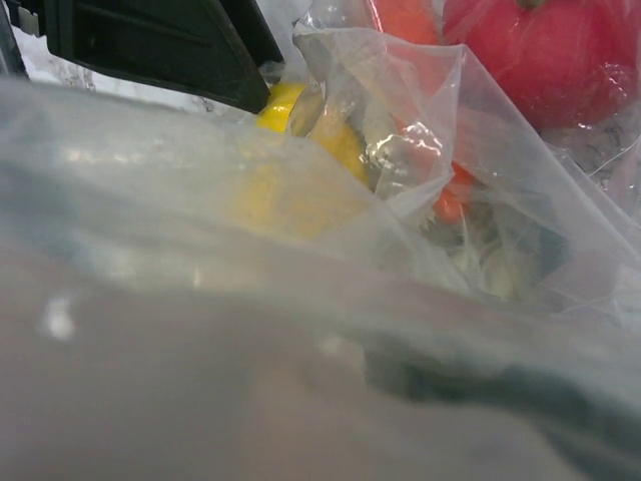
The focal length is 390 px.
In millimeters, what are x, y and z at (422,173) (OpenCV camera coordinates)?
(42, -29, 169)

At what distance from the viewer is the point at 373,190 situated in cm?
18.1

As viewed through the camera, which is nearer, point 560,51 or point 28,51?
point 560,51

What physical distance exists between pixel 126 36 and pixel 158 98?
0.152 meters

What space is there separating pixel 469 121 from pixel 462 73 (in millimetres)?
20

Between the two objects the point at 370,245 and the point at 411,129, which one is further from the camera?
the point at 370,245

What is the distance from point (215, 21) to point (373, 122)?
0.250 ft

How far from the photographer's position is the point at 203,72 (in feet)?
0.556

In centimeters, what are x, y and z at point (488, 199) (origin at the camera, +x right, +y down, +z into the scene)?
(6.9, -1.8, 16.4)

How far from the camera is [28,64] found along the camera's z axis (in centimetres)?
41.1

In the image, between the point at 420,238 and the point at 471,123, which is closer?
the point at 471,123

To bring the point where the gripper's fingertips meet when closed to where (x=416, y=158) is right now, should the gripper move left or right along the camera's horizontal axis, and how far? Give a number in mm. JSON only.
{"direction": "right", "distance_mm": 46}

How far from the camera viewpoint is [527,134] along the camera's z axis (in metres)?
0.155

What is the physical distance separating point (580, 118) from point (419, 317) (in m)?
0.102

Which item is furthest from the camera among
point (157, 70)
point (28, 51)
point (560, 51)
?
point (28, 51)

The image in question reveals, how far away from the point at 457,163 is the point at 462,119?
1.8cm

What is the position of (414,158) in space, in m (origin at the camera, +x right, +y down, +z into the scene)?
(0.039, -0.036, 0.167)

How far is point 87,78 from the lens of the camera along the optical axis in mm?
354

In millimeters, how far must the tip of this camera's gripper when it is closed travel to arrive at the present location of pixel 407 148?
75

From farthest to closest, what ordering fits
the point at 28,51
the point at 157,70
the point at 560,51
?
the point at 28,51
the point at 157,70
the point at 560,51

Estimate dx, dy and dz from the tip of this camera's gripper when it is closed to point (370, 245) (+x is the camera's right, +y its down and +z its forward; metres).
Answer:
(0.028, -0.019, 0.040)

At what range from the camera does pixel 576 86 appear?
14.6 centimetres

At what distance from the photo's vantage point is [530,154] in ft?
0.506

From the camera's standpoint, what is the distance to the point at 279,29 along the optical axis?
0.249 m

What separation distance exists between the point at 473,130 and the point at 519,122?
1.8 cm

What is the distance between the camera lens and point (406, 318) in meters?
0.175
